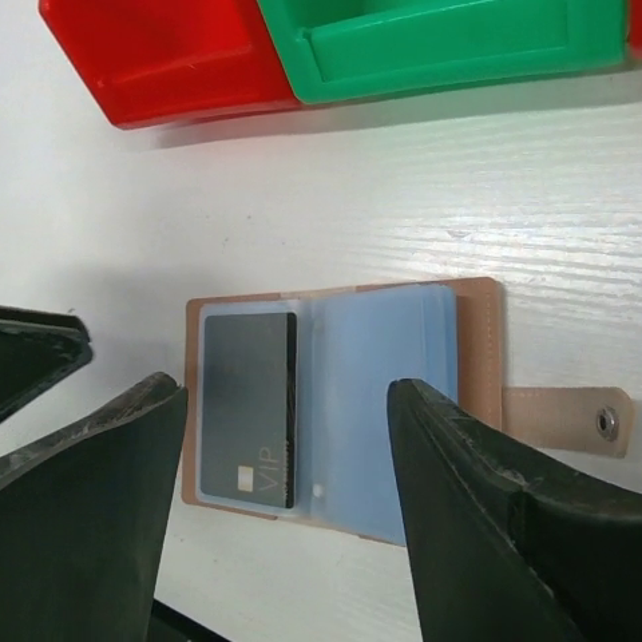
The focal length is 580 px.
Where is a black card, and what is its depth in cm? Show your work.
Position in the image: (249, 340)
Edge pixels: (245, 500), (248, 314)
Size in pixels = √((248 - 245)² + (500 - 314)²) = 186 px
True size ≈ 8.5 cm
Distance from the camera = focal length · true size / size in pixels = 580 · 8.5 / 186 = 26.5 cm
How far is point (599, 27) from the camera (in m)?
0.169
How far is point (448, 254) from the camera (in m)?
0.229
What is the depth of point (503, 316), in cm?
21.5
